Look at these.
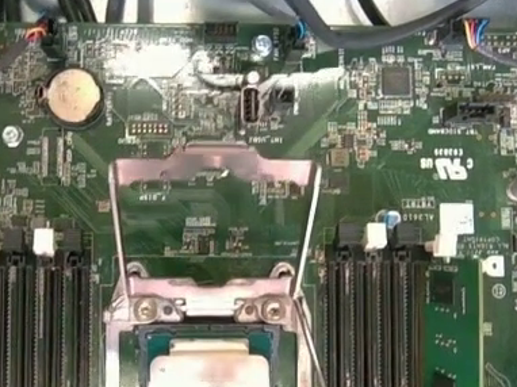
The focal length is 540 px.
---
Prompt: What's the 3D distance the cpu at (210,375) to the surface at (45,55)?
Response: 13.4 centimetres

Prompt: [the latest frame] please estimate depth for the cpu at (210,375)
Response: 18.6 centimetres

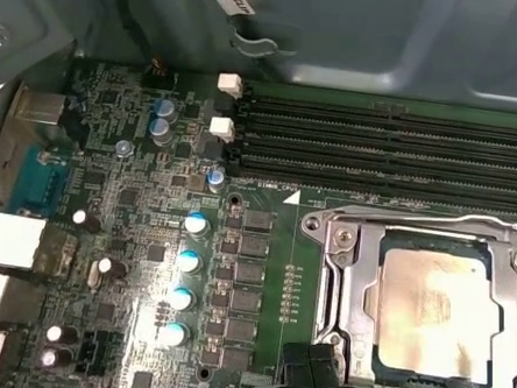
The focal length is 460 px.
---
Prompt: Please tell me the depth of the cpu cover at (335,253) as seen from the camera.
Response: 17.5 centimetres

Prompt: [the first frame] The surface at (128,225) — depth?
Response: 19.6 centimetres

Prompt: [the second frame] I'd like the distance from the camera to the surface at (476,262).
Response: 16.9 centimetres

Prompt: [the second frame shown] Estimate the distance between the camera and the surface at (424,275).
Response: 16.8 centimetres

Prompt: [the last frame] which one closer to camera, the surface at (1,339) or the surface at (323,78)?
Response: the surface at (1,339)

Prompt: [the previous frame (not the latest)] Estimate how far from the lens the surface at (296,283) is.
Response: 20.1 centimetres

